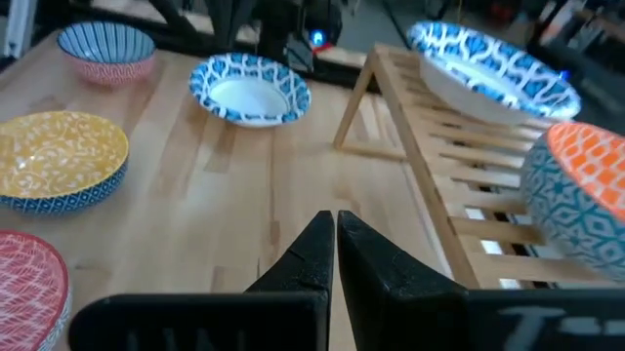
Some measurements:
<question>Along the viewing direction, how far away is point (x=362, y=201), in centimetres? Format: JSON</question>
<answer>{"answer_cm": 44.0}</answer>
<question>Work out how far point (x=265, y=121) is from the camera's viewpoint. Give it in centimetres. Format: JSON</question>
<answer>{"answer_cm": 43.8}</answer>
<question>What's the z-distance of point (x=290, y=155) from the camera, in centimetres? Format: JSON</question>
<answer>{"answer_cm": 46.7}</answer>
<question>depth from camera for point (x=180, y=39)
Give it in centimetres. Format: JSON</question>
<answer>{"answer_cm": 58.2}</answer>
